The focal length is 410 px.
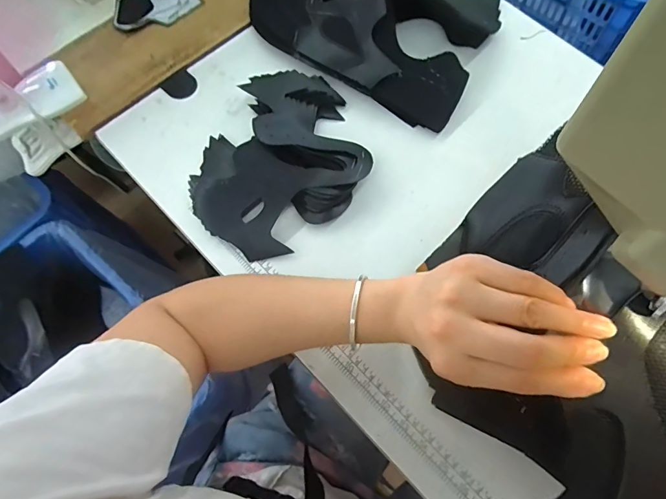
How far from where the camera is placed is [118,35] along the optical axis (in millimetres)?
601

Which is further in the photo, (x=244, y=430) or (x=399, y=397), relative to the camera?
(x=244, y=430)

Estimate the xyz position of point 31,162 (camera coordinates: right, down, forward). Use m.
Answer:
(-0.401, -0.116, 0.597)

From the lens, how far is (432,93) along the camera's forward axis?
493mm

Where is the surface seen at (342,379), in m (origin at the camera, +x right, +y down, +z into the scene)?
(0.012, 0.133, 0.416)

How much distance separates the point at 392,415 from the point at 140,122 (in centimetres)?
45.9

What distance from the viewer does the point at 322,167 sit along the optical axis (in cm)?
46.9

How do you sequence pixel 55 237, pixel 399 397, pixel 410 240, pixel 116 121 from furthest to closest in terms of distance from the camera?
pixel 55 237, pixel 116 121, pixel 410 240, pixel 399 397

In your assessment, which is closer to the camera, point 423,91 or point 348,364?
point 348,364

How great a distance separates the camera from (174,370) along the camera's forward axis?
1.017 ft

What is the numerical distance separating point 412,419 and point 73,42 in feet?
2.148

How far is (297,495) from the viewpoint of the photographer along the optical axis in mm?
469

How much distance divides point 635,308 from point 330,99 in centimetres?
41.0

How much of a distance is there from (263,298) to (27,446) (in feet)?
0.573

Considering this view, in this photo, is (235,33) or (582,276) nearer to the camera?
(582,276)

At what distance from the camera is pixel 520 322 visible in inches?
8.73

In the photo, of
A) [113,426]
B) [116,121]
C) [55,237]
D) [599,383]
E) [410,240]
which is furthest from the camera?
[55,237]

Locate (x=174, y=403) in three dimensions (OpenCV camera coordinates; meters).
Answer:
(-0.108, 0.107, 0.293)

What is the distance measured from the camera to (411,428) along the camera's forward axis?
390 millimetres

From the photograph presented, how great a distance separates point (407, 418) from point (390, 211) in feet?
0.740

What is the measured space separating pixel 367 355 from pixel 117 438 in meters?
0.238

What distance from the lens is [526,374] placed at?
0.214 meters

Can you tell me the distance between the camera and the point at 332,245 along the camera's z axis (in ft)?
1.538
